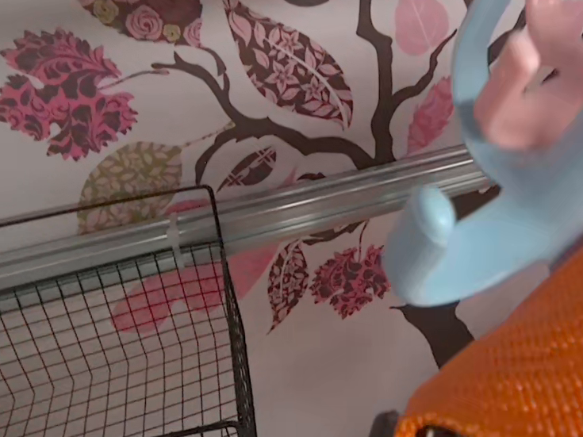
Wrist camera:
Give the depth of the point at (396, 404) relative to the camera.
It's about 63.4 centimeters away.
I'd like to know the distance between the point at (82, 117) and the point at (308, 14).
Straight line: 17.1 centimeters.
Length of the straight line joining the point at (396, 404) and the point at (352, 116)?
Looks like 34.9 centimeters.
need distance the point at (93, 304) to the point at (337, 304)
~21.2 centimeters
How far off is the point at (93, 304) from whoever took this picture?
Maybe 48.1 centimeters.
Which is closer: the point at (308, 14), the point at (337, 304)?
The point at (308, 14) is nearer the lens.
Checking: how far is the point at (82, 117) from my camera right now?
40.1 centimeters.
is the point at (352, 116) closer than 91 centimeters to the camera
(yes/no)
yes
